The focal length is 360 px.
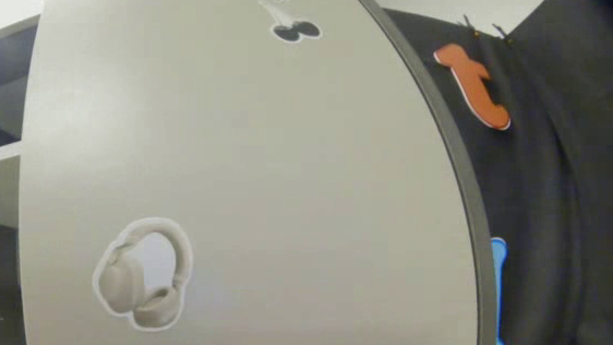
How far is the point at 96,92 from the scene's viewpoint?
0.545 ft

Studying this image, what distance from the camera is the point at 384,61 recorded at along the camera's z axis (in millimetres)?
233

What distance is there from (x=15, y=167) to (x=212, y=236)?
20.4cm

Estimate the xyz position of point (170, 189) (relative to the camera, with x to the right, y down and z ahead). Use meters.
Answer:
(-0.063, 0.008, 0.153)

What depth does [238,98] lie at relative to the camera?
0.606ft

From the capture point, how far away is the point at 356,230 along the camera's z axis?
17.0 centimetres

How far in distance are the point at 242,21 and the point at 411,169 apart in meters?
0.147

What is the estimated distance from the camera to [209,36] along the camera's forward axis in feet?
0.665

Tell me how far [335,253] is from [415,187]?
0.067 m

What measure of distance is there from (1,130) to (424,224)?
1.761ft

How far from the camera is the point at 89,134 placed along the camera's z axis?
154 millimetres

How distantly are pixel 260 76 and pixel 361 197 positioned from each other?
0.092 m

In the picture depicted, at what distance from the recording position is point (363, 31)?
0.244 metres

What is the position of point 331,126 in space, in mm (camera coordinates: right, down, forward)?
(15, -29, 193)

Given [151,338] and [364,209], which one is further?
[364,209]

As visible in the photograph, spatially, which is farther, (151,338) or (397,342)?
(397,342)

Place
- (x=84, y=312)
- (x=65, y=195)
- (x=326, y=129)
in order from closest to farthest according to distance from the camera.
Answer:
(x=84, y=312), (x=65, y=195), (x=326, y=129)

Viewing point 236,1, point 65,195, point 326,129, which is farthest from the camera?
point 236,1

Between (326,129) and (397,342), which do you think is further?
(326,129)

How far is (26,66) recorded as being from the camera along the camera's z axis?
0.909 ft

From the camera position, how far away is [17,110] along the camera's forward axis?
1.130 feet

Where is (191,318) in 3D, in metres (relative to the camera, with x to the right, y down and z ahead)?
(-0.047, 0.071, 0.131)

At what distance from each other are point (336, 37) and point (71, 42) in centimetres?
17.6
